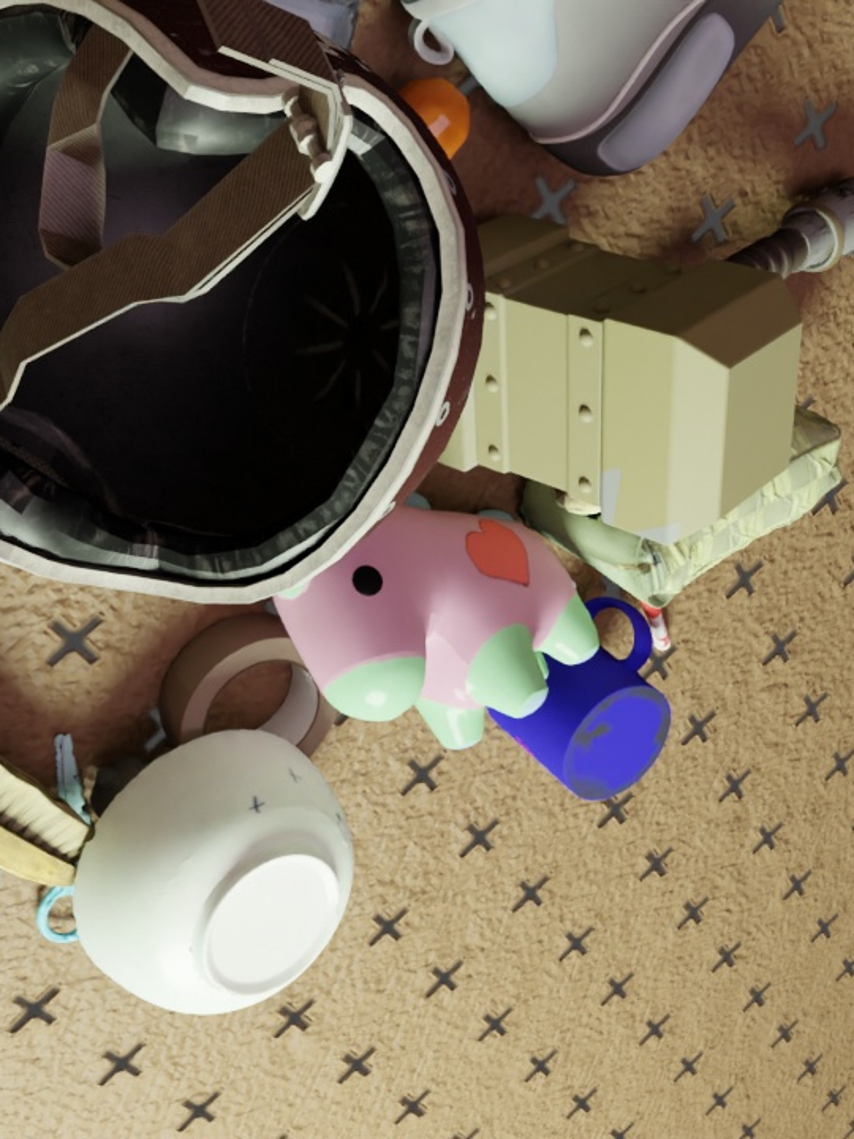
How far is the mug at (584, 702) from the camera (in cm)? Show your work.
Edge pixels: (644, 616), (526, 751)
Actual span ≈ 10.9 cm
Apparent span = √((644 − 526)² + (751 − 616)²) = 179 px
Focal length ≈ 1450 px
Distance = focal length × actual span / apparent span = 1450 × 10.9 / 179 = 88.3 cm
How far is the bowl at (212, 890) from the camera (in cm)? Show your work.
Edge pixels: (213, 732), (213, 1015)
Actual span ≈ 14.7 cm
Apparent span = 1015 − 732 = 283 px
Distance = focal length × actual span / apparent span = 1450 × 14.7 / 283 = 75.3 cm
